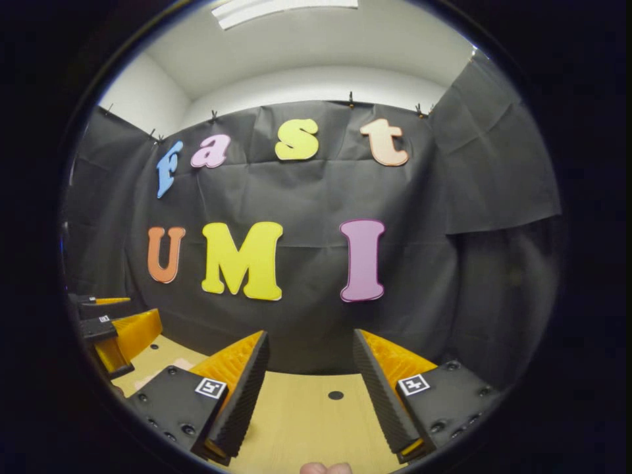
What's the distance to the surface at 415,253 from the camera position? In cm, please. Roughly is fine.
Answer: ~80cm
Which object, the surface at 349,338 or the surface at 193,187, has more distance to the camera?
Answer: the surface at 193,187
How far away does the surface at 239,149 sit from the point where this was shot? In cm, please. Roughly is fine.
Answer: ~94cm
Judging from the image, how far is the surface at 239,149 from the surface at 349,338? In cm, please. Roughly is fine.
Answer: ~109cm
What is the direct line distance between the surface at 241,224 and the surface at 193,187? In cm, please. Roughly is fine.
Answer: ~43cm
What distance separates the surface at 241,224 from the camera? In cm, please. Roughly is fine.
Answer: ~85cm
